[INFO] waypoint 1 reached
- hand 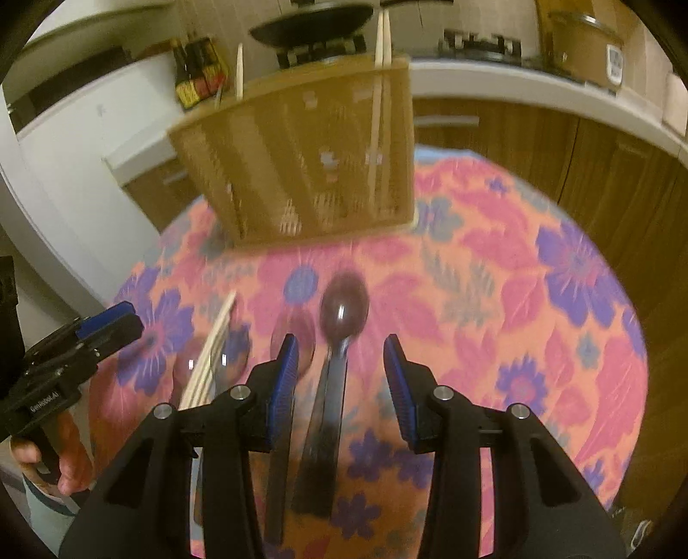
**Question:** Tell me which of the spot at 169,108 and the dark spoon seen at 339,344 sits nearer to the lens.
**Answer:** The dark spoon seen at 339,344.

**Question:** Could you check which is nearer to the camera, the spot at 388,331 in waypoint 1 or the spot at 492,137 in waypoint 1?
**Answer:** The spot at 388,331 in waypoint 1.

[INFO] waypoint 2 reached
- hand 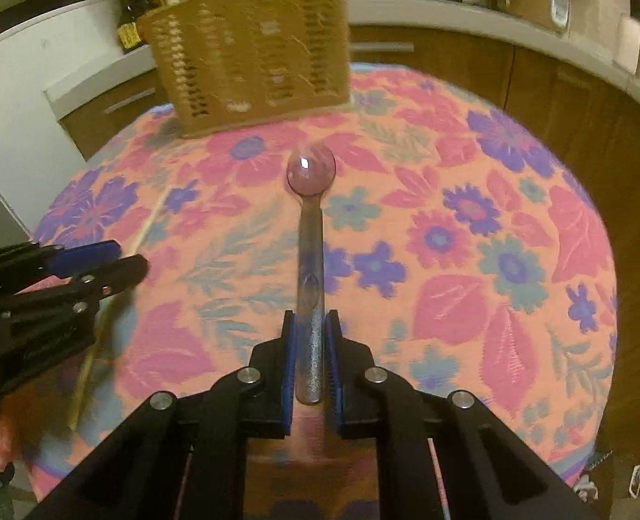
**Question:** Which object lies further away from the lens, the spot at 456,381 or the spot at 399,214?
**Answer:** The spot at 399,214.

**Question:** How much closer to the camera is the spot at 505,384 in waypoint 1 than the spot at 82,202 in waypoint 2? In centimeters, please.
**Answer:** 8.7 centimeters.

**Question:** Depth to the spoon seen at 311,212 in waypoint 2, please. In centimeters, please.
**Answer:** About 17.0 centimeters.

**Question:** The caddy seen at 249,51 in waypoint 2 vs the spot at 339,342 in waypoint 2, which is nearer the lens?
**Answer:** The spot at 339,342 in waypoint 2.

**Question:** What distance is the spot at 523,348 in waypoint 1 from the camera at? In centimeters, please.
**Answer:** About 14.7 centimeters.

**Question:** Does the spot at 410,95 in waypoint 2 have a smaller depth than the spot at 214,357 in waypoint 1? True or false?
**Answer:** False.

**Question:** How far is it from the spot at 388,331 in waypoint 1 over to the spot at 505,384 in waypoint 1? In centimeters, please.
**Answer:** About 9.0 centimeters.

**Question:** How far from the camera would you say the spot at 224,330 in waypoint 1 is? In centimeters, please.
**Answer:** About 20.4 centimeters.

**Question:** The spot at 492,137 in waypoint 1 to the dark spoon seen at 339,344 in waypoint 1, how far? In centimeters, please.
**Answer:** About 42.6 centimeters.

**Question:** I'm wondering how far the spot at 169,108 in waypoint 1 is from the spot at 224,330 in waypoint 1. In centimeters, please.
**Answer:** About 81.7 centimeters.

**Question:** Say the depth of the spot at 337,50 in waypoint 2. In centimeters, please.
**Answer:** About 20.2 centimeters.

